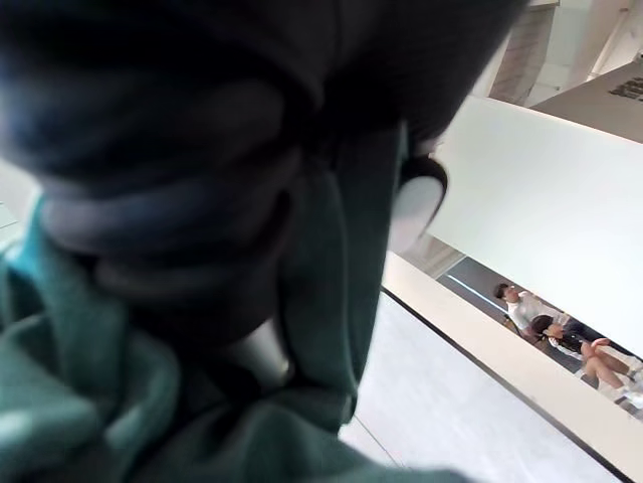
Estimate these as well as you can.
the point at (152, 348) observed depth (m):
0.061
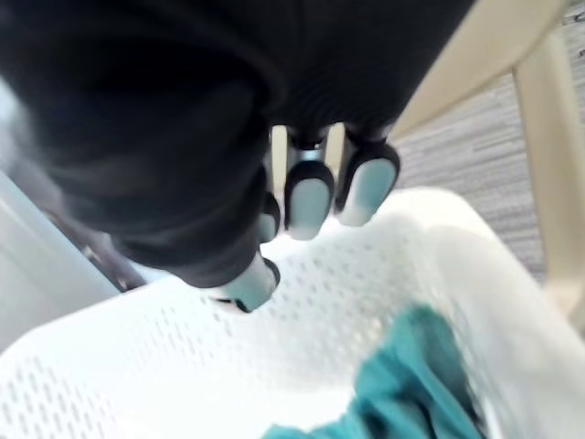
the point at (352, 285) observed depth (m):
0.192
